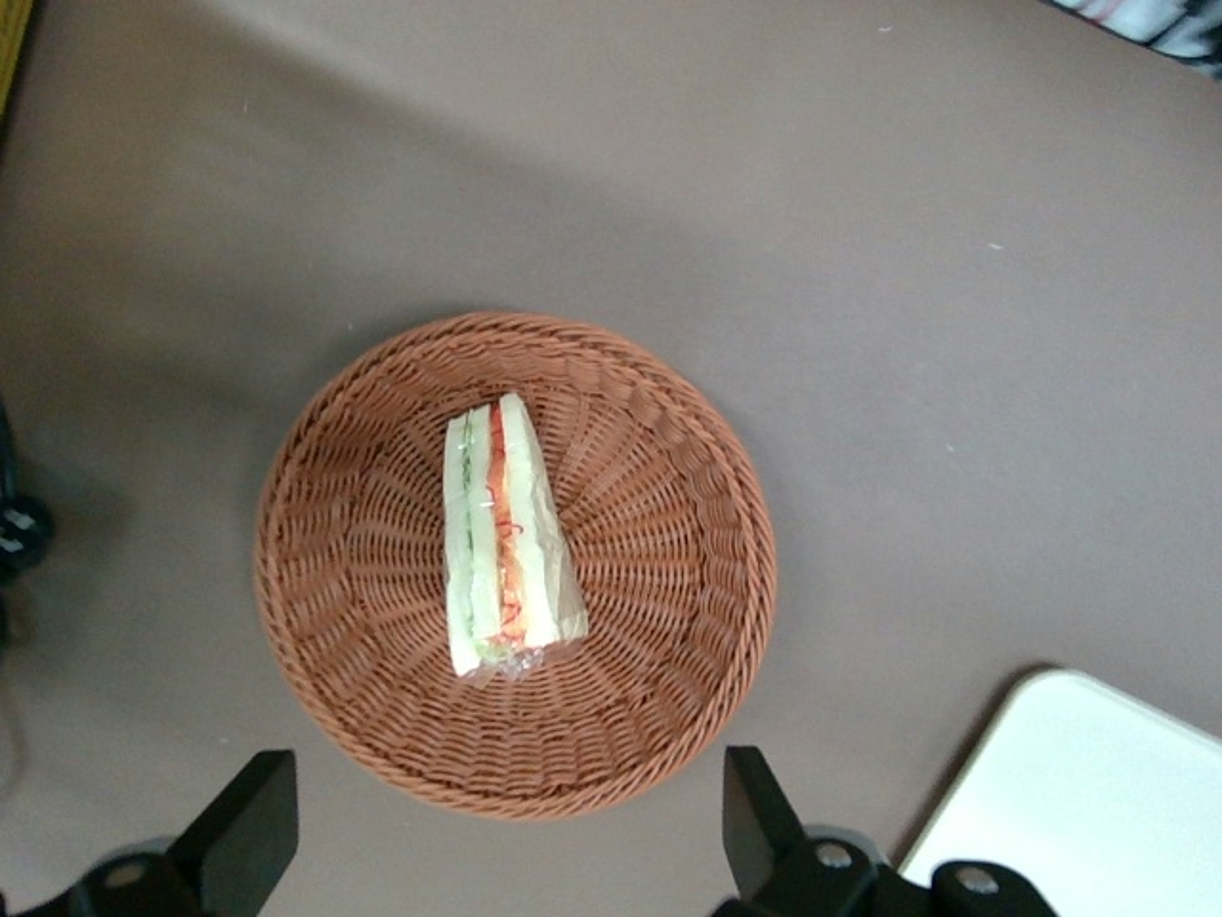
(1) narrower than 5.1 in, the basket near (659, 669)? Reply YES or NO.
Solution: NO
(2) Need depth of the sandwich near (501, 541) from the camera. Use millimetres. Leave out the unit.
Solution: 367
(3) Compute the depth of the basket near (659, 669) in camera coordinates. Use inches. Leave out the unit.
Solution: 18.3
